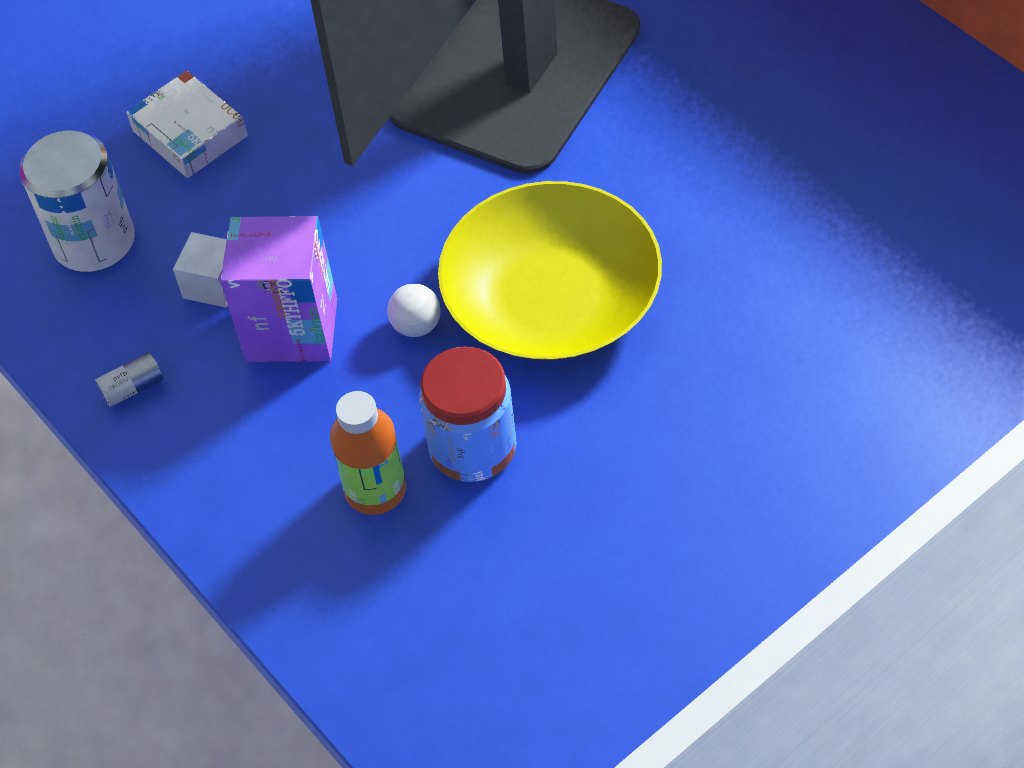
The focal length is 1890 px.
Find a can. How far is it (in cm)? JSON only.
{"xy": [78, 200], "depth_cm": 157.1}
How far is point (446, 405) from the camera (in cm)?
143.2
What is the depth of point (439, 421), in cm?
144.4
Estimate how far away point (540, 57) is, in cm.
171.5
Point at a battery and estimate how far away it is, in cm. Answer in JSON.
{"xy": [129, 379], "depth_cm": 155.6}
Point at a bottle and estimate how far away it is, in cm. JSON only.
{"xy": [367, 455], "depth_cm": 142.7}
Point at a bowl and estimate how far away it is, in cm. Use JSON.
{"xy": [550, 270], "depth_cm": 161.6}
